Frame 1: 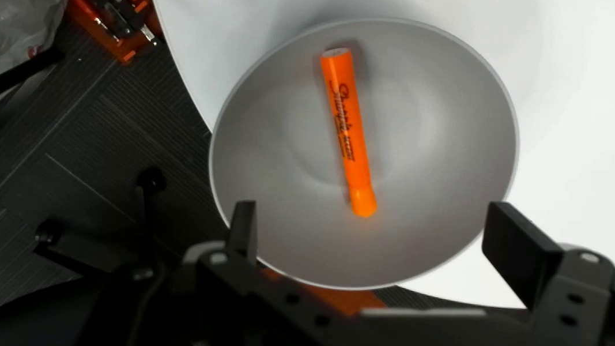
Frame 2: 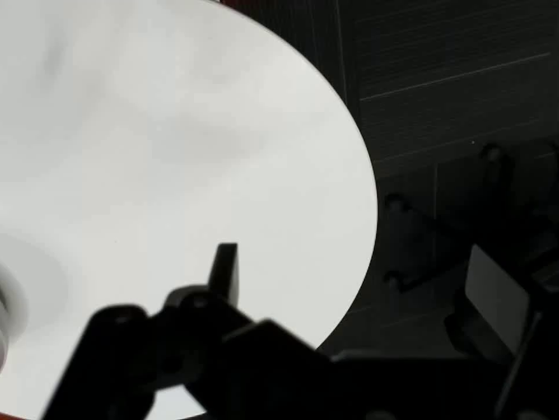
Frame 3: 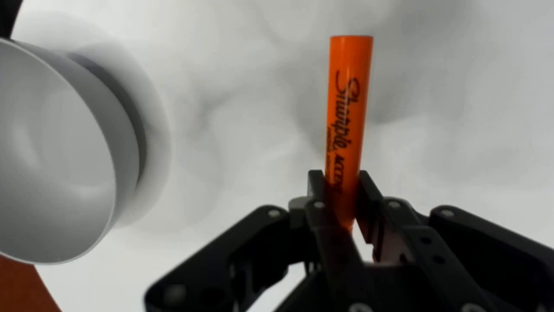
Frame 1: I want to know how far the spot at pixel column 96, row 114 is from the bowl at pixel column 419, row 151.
36.5 in
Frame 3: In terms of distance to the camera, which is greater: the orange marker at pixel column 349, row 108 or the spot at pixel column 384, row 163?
the spot at pixel column 384, row 163
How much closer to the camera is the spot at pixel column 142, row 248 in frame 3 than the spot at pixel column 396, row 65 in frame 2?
37.8 in
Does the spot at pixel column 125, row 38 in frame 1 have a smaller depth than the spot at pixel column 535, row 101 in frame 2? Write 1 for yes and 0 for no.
1
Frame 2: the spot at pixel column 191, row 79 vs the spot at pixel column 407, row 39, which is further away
the spot at pixel column 407, row 39
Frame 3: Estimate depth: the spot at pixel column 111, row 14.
9.8 in
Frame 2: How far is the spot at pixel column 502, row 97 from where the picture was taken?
55.5 in
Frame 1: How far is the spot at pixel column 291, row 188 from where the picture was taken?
12.0 in
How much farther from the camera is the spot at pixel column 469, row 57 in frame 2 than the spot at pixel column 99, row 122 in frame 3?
43.7 in
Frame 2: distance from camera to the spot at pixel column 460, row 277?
67.3 in
